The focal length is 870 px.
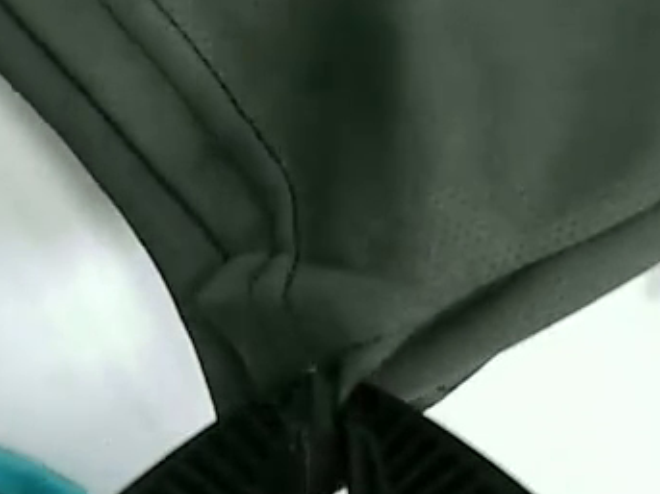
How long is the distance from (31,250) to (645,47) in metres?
0.120

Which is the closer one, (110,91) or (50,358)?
(110,91)

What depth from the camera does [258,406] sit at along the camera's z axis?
124 millimetres

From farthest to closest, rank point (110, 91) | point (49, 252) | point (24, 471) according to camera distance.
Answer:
point (24, 471), point (49, 252), point (110, 91)

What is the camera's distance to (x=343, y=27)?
0.491ft

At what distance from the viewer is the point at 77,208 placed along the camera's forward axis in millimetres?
168

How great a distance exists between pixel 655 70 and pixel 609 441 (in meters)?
0.096

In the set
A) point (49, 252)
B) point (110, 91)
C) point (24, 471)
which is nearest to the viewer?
point (110, 91)

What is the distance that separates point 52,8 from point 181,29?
2.0 centimetres

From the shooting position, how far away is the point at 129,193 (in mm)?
156

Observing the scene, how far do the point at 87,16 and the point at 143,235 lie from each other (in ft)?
0.125

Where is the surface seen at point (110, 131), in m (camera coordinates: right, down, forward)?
(-0.037, -0.020, 0.152)

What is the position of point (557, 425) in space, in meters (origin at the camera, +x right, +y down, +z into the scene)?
(0.054, 0.043, 0.203)

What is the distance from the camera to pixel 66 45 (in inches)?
5.74

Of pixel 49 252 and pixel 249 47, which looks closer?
pixel 249 47

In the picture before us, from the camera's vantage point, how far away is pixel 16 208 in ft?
0.549

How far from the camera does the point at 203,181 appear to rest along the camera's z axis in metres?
0.156

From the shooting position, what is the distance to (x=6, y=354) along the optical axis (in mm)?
184

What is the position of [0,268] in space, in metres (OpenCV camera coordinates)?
(-0.064, 0.004, 0.173)

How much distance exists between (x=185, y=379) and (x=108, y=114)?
0.211 ft

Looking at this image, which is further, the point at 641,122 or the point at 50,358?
the point at 50,358

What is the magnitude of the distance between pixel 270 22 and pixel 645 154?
6.9 centimetres

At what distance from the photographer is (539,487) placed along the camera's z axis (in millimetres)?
213
